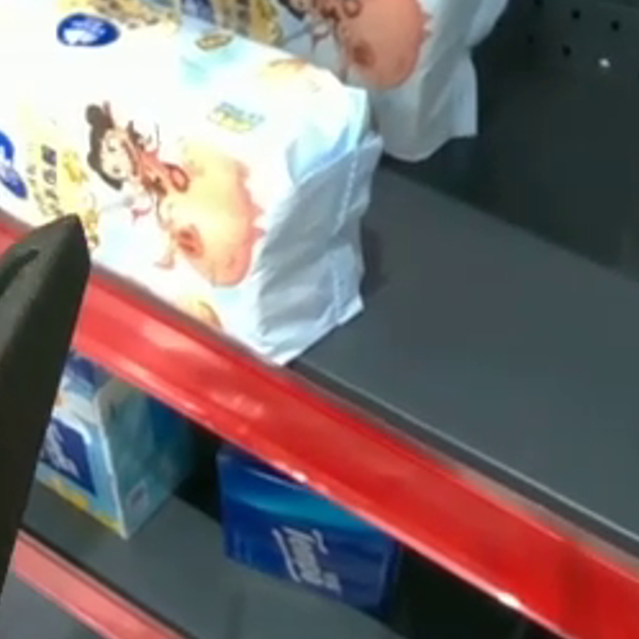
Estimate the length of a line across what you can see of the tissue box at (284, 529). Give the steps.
True size: about 14.9 cm
Opposite edges: (222, 497), (392, 587)
Size in pixels = sqrt((392 - 222)^2 + (587 - 497)^2) = 192 px
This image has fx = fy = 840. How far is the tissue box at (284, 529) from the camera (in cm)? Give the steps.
Distance from the camera = focal length * true size / size in pixels = 840 * 14.9 / 192 = 65.2 cm
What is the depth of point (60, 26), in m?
0.32
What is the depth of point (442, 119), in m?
0.45
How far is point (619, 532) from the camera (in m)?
0.30
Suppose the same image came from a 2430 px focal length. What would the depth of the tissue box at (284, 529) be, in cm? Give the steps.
Distance from the camera = focal length * true size / size in pixels = 2430 * 14.9 / 192 = 188.6 cm
